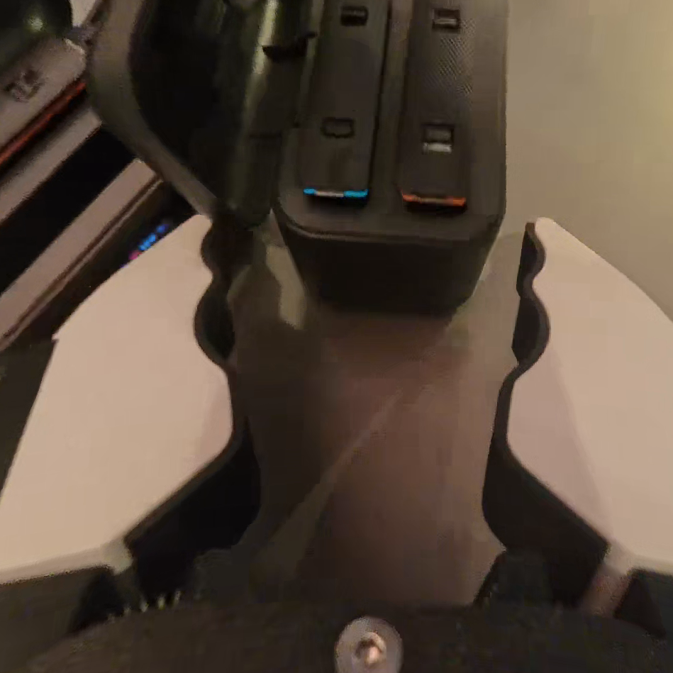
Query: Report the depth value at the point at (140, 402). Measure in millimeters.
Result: 81 mm
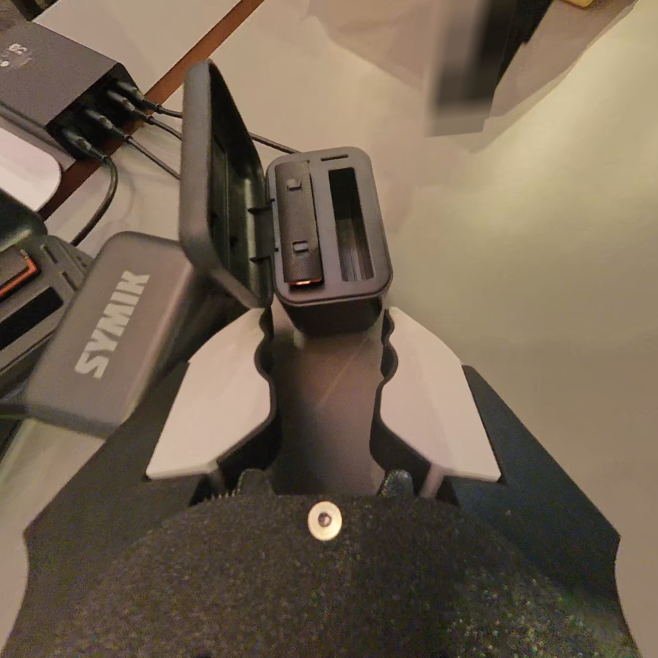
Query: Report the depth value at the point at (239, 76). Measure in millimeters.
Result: 217 mm
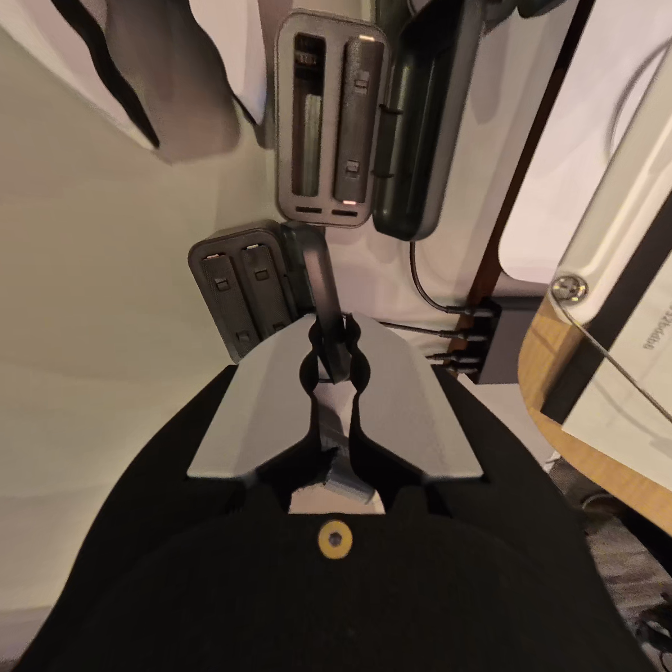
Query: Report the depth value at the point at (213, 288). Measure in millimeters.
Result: 147 mm
